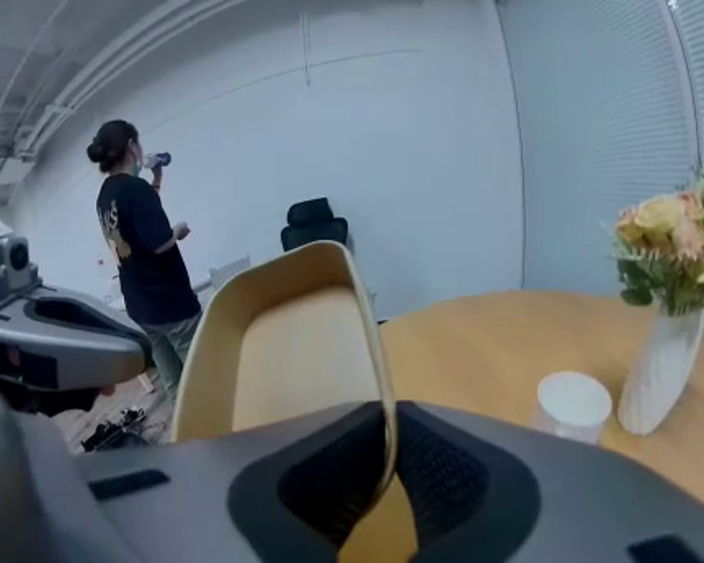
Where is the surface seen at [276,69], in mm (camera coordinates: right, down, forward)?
(-628, -1626, 1545)

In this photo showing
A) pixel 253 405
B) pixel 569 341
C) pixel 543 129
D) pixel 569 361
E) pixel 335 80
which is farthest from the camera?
pixel 335 80

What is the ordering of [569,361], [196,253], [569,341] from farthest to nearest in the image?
[196,253] > [569,341] > [569,361]

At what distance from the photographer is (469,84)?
1332mm

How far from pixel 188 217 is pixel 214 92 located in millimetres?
1103

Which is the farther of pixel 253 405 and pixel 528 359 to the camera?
pixel 528 359

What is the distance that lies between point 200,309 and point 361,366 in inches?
44.08

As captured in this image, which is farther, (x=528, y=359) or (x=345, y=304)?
(x=528, y=359)

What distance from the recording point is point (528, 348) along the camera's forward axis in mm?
425

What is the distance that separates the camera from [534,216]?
1234 mm

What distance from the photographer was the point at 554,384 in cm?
22.1

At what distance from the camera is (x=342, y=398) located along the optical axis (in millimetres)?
134

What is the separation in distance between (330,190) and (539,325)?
1.618m

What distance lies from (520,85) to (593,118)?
27.10 inches

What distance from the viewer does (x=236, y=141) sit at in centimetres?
176.3

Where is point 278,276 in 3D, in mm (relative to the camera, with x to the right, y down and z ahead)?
(-53, -3, 176)

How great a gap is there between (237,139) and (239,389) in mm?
2177

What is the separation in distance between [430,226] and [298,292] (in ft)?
5.485

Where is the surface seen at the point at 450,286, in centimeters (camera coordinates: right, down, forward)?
(74.8, 3.8, 178.8)

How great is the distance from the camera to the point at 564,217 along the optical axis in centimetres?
95.7

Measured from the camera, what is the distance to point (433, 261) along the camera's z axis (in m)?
1.760

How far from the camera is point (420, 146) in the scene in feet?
5.069

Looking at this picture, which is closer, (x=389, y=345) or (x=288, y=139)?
(x=389, y=345)
